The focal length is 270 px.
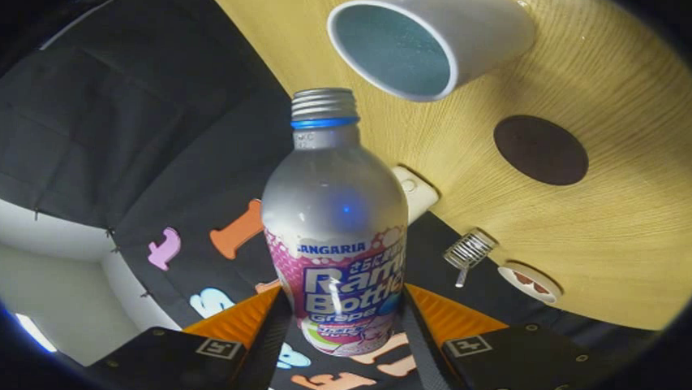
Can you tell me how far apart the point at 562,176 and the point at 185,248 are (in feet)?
2.668

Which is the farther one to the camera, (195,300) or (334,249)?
(195,300)

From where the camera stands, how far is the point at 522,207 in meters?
0.229

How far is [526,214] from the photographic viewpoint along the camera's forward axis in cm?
23.1

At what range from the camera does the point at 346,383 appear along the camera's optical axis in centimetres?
58.6

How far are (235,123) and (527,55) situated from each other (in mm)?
691

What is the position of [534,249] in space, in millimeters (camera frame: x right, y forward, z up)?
(239, 268, -77)

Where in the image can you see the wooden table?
[629,235]

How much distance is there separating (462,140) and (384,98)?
0.097 meters

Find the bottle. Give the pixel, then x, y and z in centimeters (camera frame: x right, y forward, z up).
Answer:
(336, 235), at (-0.3, 8.8, -1.5)

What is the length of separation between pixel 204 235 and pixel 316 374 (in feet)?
1.837

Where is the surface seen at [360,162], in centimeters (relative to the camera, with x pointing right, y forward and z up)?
(0.5, 9.6, 1.4)

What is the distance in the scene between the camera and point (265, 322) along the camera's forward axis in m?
0.096

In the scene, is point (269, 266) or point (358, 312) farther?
point (269, 266)

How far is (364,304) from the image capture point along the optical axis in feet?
0.339

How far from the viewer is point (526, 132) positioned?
0.150m

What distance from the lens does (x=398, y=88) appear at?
0.101 m

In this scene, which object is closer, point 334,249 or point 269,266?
point 334,249

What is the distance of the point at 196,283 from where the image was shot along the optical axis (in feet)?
2.098
